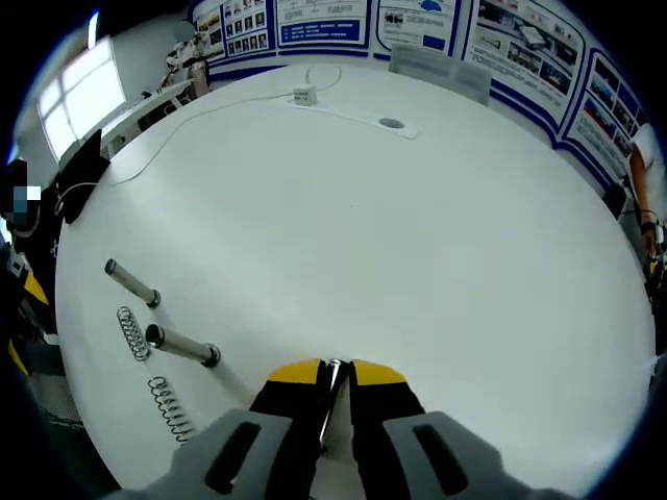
Input: Estimate the depth separation of pixel 451,196 relative to pixel 196,305. Answer in inches. Return JSON.
Output: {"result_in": 2.7}
Input: Pixel 413,205 further away than pixel 239,300? Return JSON.
Output: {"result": true}
Input: please estimate depth for pixel 495,357
Answer in inches. Return JSON.
Output: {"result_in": 4.7}
Input: pixel 161,249 vs pixel 392,345, which is further away
Return JSON.
Output: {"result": "pixel 161,249"}
Input: Please compute the straight-line distance between pixel 451,196 and pixel 196,305. Answer in inches. Return JSON.
Output: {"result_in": 10.1}
Input: What distance is there between pixel 239,300 and pixel 413,205? Answer in inches. Return JSON.
Output: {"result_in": 6.6}
